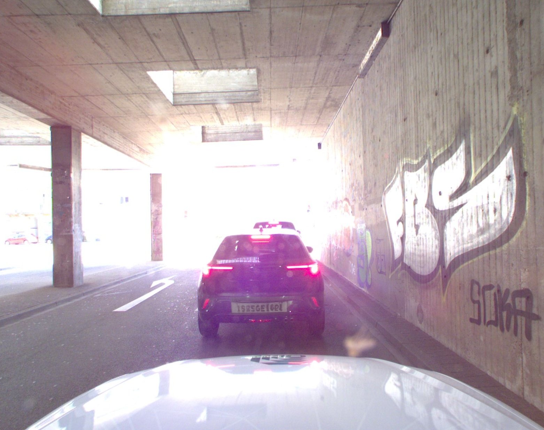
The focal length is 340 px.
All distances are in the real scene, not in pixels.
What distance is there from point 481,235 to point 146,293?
7.23 m

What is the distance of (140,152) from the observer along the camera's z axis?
13226 mm

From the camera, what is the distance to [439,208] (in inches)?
161

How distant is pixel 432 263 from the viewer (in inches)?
169

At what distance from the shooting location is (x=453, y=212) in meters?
3.78

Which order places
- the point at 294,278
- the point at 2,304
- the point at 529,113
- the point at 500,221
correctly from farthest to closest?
the point at 2,304 > the point at 294,278 > the point at 500,221 > the point at 529,113

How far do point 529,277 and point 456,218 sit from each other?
1.18 meters

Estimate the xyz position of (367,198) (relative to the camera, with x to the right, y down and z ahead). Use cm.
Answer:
(204, -34, 717)

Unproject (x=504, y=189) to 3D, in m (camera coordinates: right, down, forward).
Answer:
(2.05, -0.22, 2.96)

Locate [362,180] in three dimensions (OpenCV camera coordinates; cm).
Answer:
(199, -73, 741)

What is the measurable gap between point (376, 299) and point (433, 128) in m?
3.52

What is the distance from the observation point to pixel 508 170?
292 cm

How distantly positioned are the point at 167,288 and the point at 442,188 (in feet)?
22.7

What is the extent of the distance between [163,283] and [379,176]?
6.52 m

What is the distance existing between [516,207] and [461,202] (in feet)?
2.63

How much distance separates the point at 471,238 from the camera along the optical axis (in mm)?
3463

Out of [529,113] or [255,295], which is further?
[255,295]

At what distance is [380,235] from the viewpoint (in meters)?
6.34

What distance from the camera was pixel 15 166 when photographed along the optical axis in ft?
55.7

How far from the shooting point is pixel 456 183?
3.73 meters

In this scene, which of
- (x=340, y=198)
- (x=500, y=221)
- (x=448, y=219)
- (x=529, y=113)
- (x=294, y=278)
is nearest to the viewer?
(x=529, y=113)

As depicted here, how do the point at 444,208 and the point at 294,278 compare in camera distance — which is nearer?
the point at 444,208

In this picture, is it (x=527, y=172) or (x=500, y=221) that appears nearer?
(x=527, y=172)
